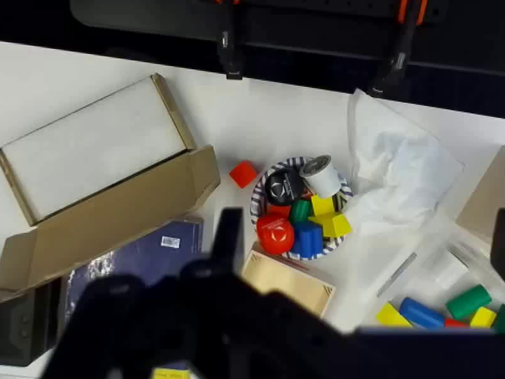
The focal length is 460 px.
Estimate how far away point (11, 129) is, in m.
0.69
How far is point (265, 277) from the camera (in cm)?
69.2
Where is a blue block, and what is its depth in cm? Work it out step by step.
Pixel: (305, 248)
Opposite edges: (306, 221), (306, 257)
Apparent size = 257 - 221 = 36 px
Real size ≈ 5.2 cm
Depth = focal length * real size / apparent size = 460 * 5.2 / 36 = 66.4 cm
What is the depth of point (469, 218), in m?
0.66
